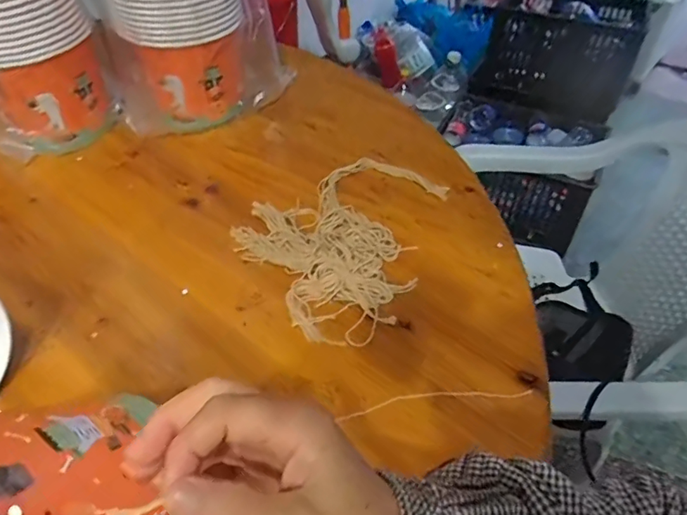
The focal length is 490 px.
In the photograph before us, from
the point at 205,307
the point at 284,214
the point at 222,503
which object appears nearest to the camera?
the point at 222,503

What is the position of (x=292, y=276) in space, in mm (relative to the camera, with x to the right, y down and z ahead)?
(-53, 19, 511)

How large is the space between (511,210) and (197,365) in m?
1.314

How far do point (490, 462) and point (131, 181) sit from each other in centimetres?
53.3

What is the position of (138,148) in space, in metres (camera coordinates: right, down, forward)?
(-0.278, -0.148, 0.668)

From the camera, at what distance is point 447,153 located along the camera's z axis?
2.169 feet

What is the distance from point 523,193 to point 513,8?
1.687 feet

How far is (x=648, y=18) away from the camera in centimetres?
132.3

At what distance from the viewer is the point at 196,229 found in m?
0.563

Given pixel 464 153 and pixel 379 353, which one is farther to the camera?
pixel 464 153

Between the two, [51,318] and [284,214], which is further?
[284,214]

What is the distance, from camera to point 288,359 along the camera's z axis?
450 millimetres

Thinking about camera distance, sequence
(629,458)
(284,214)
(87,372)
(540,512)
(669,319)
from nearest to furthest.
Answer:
1. (540,512)
2. (87,372)
3. (284,214)
4. (669,319)
5. (629,458)

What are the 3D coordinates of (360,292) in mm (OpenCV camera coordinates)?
(17, 35, 488)

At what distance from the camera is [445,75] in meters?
1.676

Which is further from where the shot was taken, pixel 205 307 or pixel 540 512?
pixel 205 307

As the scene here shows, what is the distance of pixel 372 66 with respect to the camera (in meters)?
1.919

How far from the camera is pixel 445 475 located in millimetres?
331

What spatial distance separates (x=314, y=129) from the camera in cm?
69.4

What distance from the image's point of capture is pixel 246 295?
0.501 metres

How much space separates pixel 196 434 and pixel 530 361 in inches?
13.23

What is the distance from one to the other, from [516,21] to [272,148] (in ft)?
3.511

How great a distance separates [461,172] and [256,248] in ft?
0.934
